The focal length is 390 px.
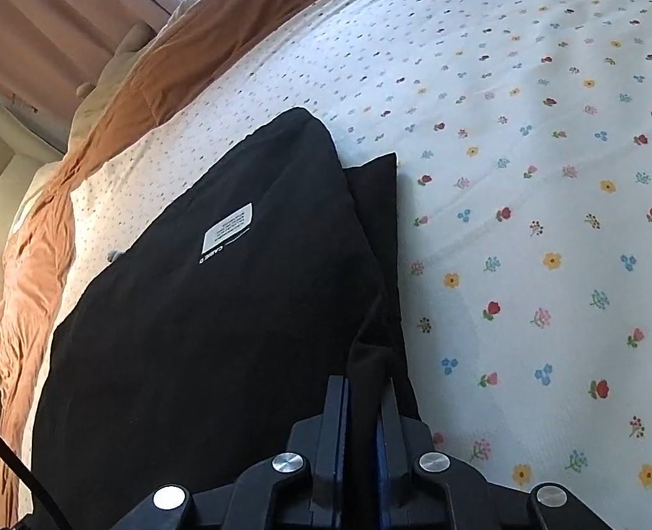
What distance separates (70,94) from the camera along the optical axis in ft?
4.797

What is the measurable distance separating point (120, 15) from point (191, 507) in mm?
1854

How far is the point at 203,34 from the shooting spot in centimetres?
79.6

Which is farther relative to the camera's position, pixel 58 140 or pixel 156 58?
pixel 58 140

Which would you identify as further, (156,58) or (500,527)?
(156,58)

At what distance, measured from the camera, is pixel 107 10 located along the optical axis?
4.000 ft

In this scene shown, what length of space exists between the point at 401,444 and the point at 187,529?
49 millimetres

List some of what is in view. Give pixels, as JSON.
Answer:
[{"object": "black garment", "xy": [213, 305]}]

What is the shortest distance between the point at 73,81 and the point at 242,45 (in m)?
1.226

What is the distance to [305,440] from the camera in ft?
0.275

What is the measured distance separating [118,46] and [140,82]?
0.838 meters

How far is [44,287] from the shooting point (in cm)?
90.6

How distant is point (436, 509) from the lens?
6.3cm

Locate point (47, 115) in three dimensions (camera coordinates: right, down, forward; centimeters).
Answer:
(-139.7, -77.4, 149.9)

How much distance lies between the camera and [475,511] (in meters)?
0.057

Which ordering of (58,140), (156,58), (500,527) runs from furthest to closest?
(58,140)
(156,58)
(500,527)

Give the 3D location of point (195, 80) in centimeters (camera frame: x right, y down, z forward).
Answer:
(-32.2, -45.3, 85.1)

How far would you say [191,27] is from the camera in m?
0.786
